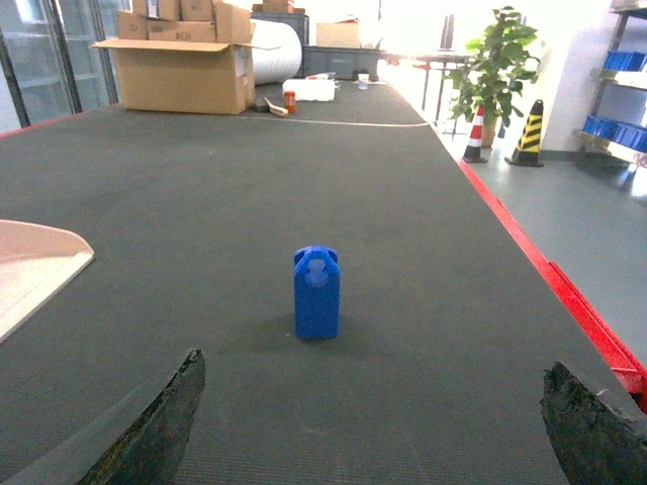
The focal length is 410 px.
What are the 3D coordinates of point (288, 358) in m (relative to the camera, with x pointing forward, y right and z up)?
(0.392, -0.039, -0.103)

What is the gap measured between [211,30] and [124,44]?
0.297m

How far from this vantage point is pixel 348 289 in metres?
0.502

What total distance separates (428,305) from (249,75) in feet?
4.874

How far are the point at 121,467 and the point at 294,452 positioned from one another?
26.6cm

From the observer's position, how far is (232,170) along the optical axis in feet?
3.036

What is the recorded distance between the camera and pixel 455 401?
352 mm

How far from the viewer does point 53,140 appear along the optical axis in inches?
43.66

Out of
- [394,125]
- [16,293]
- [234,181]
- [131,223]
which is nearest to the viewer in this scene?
[16,293]

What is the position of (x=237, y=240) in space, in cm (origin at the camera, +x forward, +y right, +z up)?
(61.5, -14.0, 1.7)

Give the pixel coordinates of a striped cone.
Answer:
(526, 132)

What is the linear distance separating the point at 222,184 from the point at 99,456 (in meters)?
0.821

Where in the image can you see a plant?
(494, 66)

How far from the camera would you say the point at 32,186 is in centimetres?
79.5

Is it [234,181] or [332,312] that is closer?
[332,312]

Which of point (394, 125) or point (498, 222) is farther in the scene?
point (394, 125)

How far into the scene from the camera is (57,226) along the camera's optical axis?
2.088ft

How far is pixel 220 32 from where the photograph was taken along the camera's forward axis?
141.8 cm

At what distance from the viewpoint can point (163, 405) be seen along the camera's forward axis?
0.264 feet
